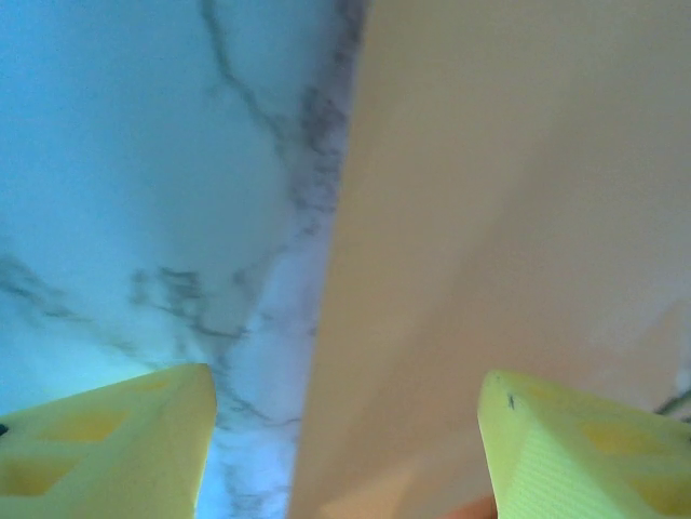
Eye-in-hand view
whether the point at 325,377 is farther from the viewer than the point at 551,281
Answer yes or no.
No.
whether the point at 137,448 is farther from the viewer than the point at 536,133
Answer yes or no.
No.
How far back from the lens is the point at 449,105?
8.2cm.
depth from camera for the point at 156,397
7.5cm.
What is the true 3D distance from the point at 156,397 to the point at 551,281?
11.7cm.
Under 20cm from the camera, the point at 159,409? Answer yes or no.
Yes.
